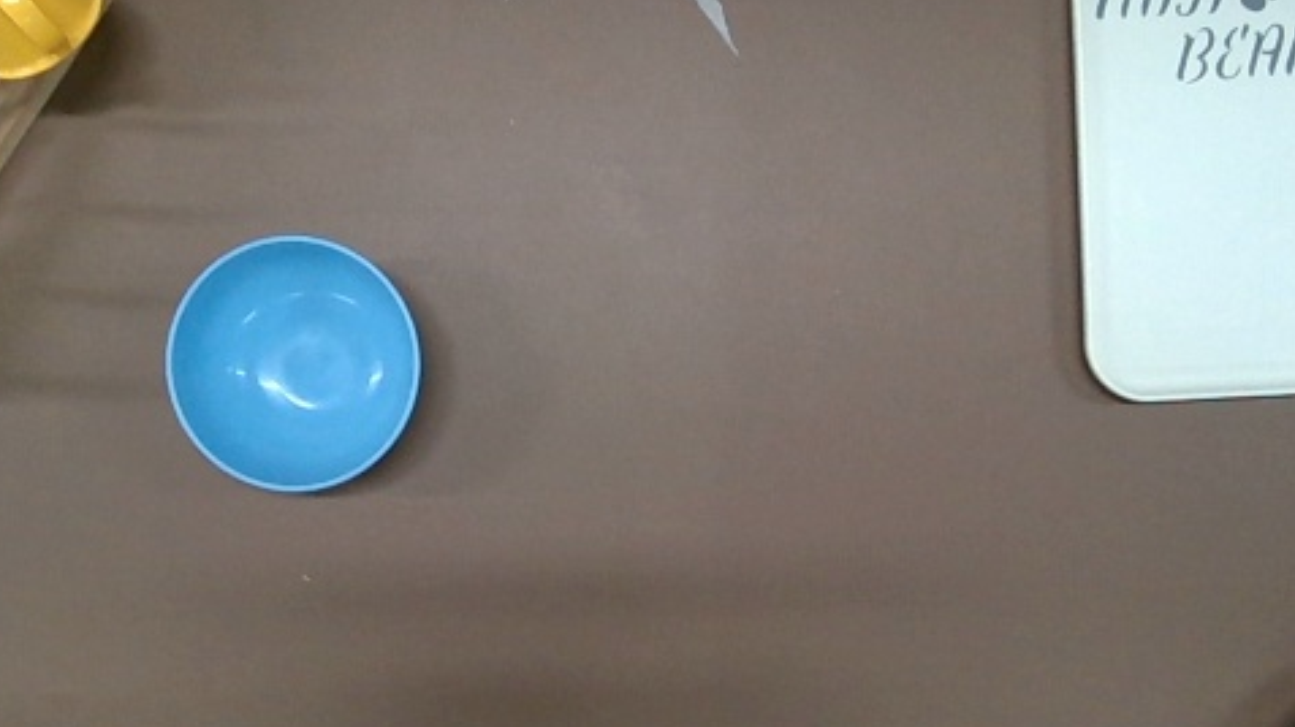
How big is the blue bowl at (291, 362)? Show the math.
True size ≈ 13.4 cm
Edge pixels: (166, 363), (419, 363)
Size in the image = 419 − 166 = 253 px
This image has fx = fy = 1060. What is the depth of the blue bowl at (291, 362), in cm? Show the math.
Distance = focal length × true size ÷ size in the image = 1060 × 13.4 ÷ 253 = 56.1 cm
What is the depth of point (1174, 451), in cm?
58.6
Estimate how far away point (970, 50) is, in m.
0.584
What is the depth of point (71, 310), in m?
0.600
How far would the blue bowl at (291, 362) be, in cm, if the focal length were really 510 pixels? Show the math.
Distance = focal length × true size ÷ size in the image = 510 × 13.4 ÷ 253 = 27.0 cm
